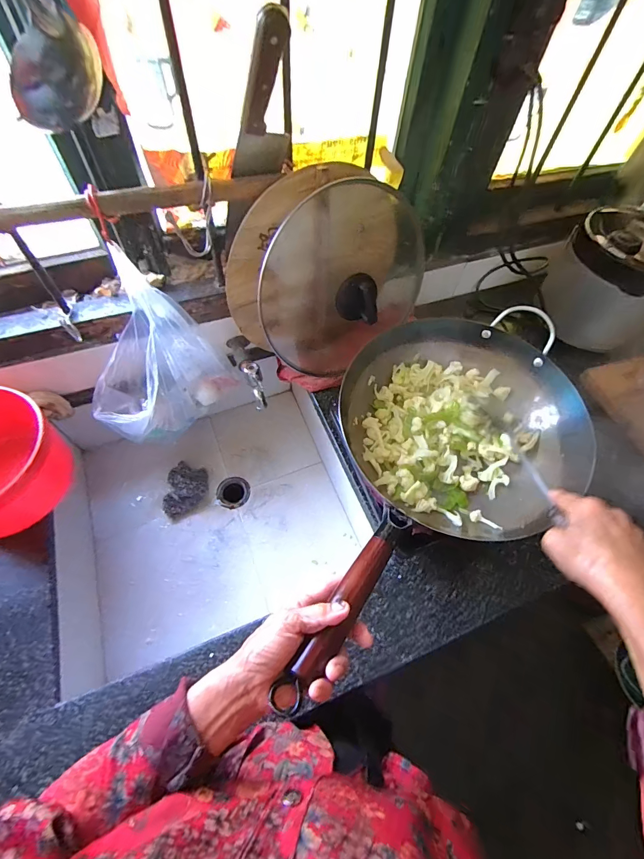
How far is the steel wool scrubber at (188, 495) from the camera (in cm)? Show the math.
Edges: (181, 461), (181, 519)
Actual size: about 11.7 cm
Size in pixels = 519 - 461 = 58 px
Focal length: about 370 px
Depth = focal length * actual size / size in pixels = 370 * 11.7 / 58 = 74.6 cm
